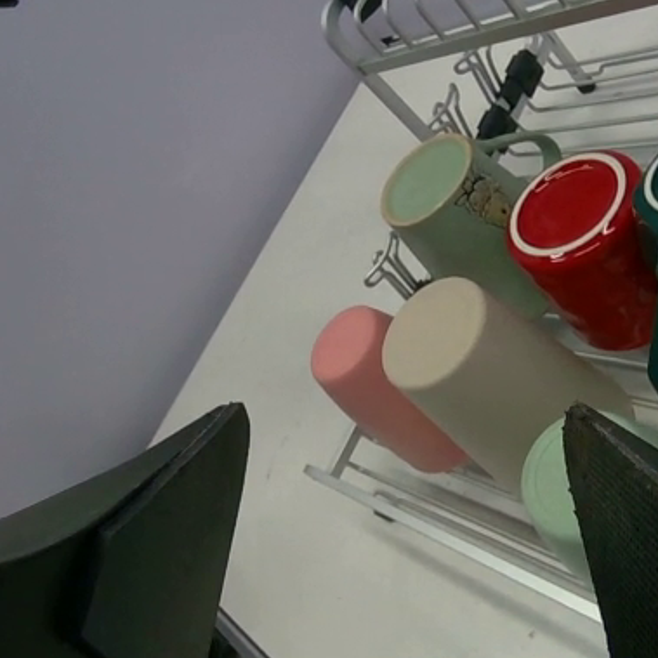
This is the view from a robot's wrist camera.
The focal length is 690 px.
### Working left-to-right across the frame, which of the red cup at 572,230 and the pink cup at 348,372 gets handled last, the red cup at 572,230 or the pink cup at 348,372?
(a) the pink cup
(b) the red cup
b

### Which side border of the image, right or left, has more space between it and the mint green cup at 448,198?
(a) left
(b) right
a

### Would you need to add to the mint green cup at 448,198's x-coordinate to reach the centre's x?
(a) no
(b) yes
a

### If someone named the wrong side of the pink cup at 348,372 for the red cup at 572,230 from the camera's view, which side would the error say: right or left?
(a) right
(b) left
b

